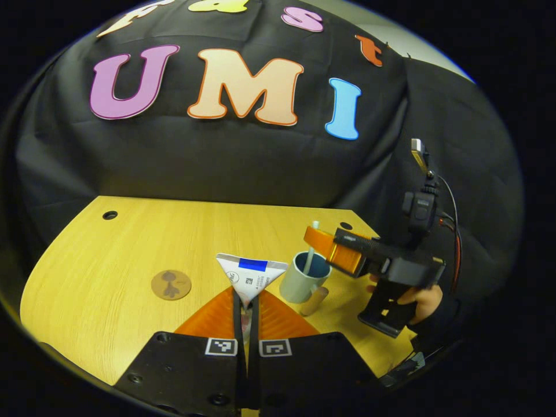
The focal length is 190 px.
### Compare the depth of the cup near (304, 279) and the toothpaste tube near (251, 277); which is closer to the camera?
The toothpaste tube

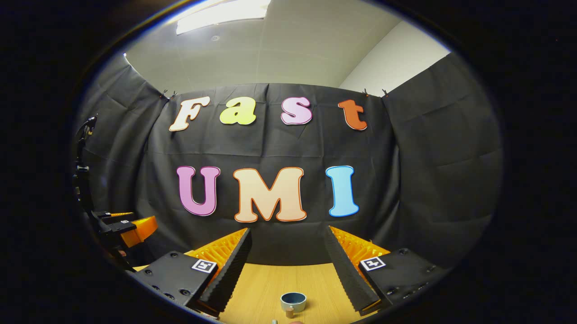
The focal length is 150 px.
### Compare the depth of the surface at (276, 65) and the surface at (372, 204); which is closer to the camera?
The surface at (372, 204)

